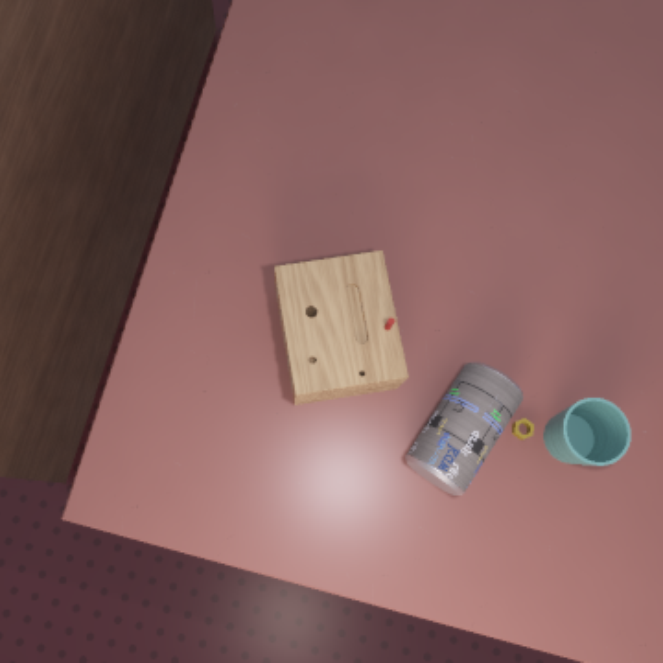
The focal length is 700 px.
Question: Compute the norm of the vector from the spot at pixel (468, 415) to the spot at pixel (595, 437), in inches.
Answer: 6.2 inches

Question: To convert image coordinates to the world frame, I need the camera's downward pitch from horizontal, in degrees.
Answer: 76 degrees

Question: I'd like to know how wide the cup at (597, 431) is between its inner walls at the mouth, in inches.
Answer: 2.3 inches

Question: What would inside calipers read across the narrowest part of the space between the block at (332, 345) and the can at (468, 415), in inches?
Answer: 1.7 inches

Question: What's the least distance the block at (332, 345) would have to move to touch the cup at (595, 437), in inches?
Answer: 6.0 inches

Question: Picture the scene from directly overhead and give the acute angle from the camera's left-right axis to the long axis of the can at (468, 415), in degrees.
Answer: 56 degrees

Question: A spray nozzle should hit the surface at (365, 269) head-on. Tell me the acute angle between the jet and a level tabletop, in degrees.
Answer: 90 degrees

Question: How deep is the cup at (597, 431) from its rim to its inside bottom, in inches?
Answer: 2.5 inches

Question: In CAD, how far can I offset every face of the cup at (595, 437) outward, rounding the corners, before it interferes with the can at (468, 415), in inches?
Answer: 1.5 inches

